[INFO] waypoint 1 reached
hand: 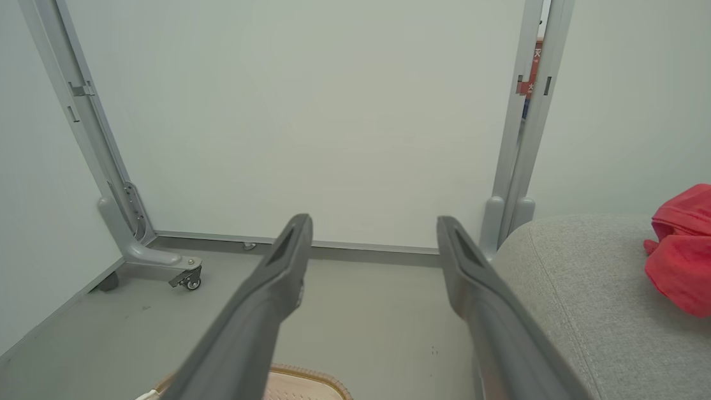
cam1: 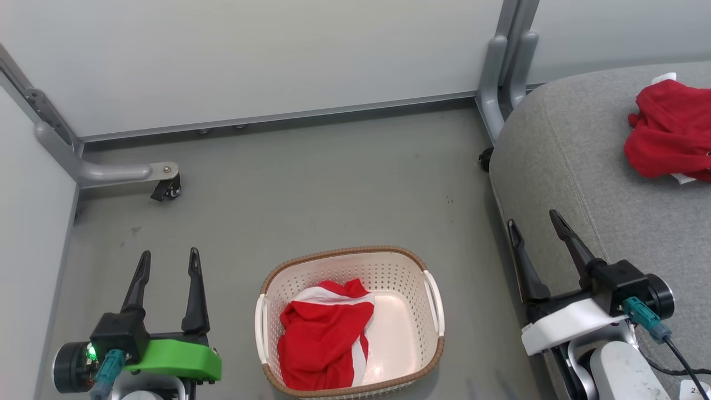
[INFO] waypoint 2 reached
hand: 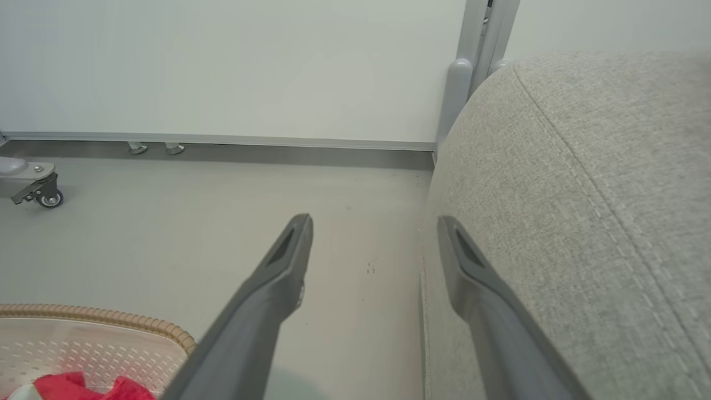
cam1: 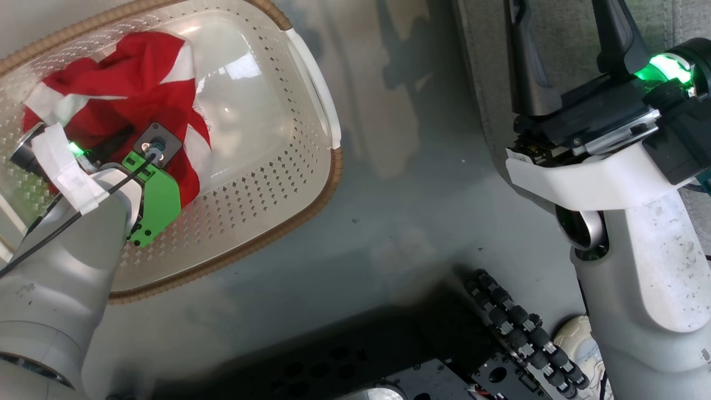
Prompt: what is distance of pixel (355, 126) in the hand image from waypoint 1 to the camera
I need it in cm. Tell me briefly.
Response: Depth: 68.8 centimeters.

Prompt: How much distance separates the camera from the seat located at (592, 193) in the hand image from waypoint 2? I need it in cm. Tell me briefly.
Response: Estimated at 12.9 centimeters.

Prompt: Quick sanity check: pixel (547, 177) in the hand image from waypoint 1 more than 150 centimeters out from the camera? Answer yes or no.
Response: no

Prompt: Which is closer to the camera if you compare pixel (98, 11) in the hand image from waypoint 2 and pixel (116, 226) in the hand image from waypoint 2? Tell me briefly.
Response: pixel (98, 11) in the hand image from waypoint 2

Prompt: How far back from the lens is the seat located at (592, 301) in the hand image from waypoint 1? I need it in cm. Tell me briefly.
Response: 30.1 centimeters, roughly.

